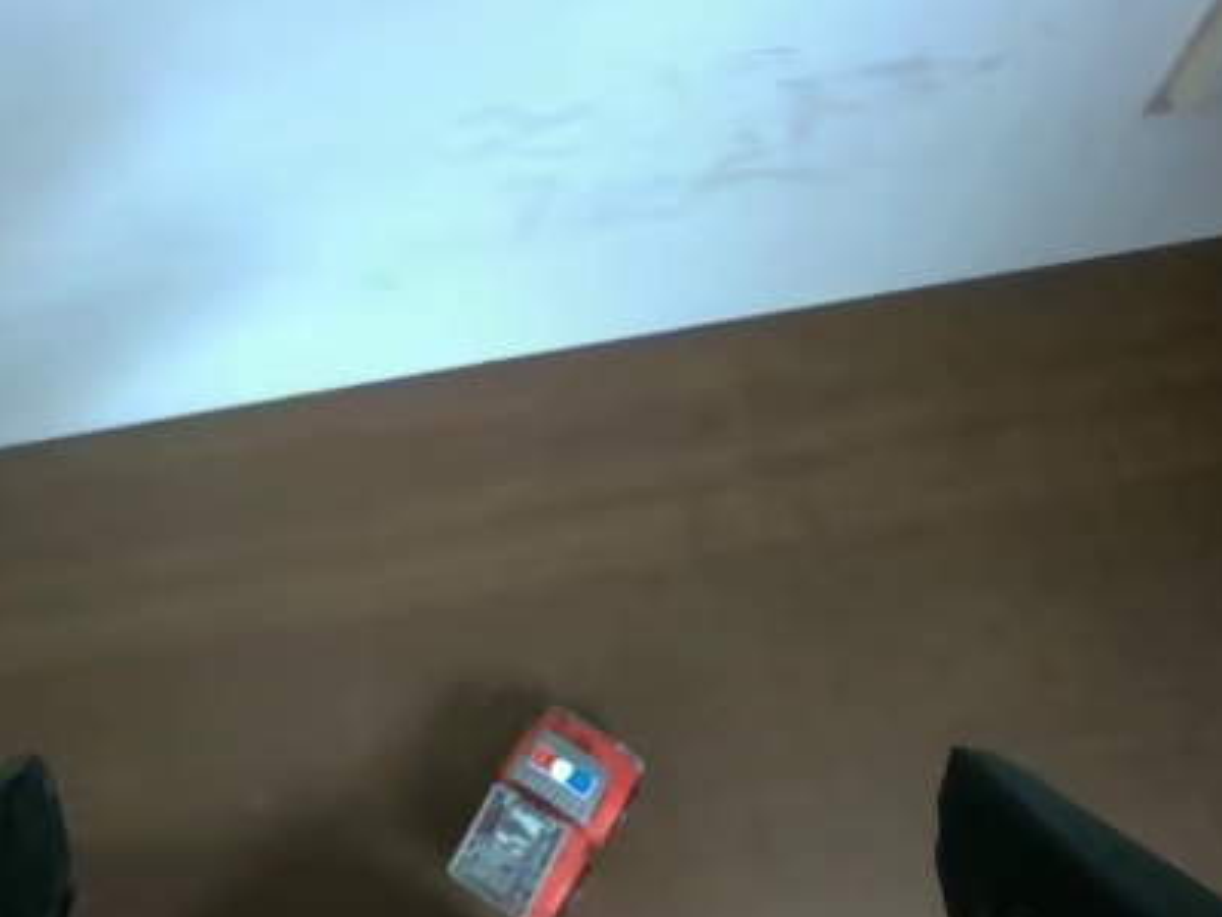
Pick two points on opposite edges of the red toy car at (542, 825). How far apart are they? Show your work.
True span: about 9.2 cm
Edges: (496, 905), (598, 732)
Apparent span = sqrt((598 - 496)^2 + (905 - 732)^2) = 201 px
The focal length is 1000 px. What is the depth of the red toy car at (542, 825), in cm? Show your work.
Distance from the camera = focal length * true span / apparent span = 1000 * 9.2 / 201 = 45.8 cm
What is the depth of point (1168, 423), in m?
0.568
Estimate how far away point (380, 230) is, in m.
0.516
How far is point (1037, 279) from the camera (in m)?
0.621
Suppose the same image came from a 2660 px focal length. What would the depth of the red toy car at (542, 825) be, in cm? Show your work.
Distance from the camera = focal length * true span / apparent span = 2660 * 9.2 / 201 = 121.8 cm
